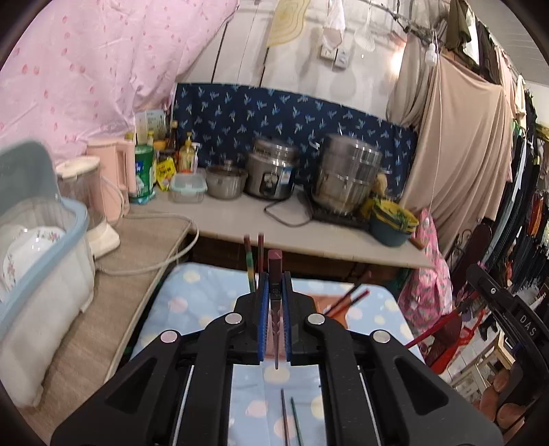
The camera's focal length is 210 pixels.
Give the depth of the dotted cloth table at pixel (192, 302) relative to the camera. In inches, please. 17.6 inches
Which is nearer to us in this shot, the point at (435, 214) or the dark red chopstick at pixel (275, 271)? The dark red chopstick at pixel (275, 271)
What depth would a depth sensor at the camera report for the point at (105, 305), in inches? 11.5 inches
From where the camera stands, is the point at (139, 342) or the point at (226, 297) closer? The point at (139, 342)
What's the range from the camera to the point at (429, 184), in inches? 40.3 inches
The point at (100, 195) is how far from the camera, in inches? 16.5 inches
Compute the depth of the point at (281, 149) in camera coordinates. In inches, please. 33.9 inches
